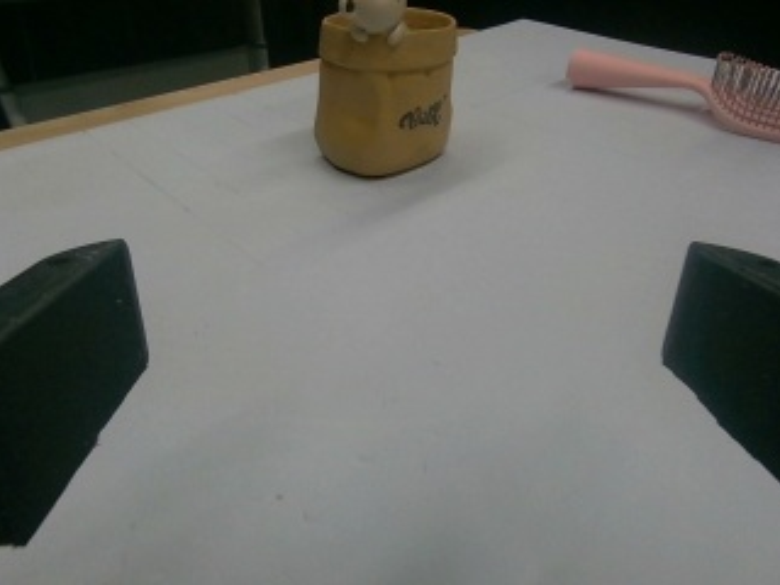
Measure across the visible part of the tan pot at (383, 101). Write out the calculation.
True size ≈ 7.3 cm
Edges: (319, 87), (448, 94)
Size in the image = √((448 − 319)² + (94 − 87)²) = 129 px
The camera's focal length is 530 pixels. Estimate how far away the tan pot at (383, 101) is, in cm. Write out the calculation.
Distance from the camera = focal length × true size / size in the image = 530 × 7.3 / 129 = 30.0 cm
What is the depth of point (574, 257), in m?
0.248
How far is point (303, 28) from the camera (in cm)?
190.2
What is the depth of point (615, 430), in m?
0.170
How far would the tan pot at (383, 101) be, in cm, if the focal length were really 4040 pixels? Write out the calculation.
Distance from the camera = focal length × true size / size in the image = 4040 × 7.3 / 129 = 228.6 cm
